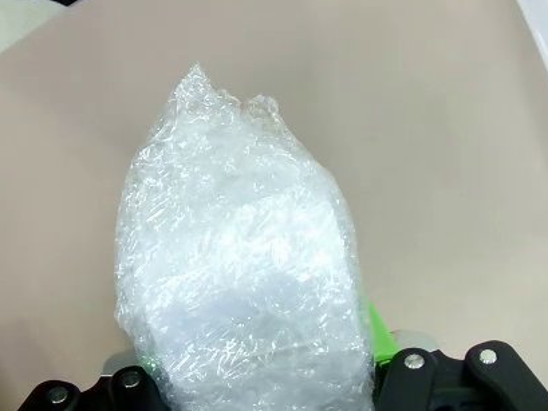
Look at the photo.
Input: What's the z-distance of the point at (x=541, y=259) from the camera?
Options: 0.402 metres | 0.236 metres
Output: 0.402 metres
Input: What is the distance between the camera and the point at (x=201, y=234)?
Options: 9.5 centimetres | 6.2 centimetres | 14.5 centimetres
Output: 9.5 centimetres
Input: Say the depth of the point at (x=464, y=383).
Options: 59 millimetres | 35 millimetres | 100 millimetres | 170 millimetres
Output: 100 millimetres
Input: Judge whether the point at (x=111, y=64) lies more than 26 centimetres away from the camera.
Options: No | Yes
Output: Yes
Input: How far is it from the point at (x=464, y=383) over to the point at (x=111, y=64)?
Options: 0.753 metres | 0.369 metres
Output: 0.369 metres
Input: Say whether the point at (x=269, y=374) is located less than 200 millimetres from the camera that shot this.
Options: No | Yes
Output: Yes
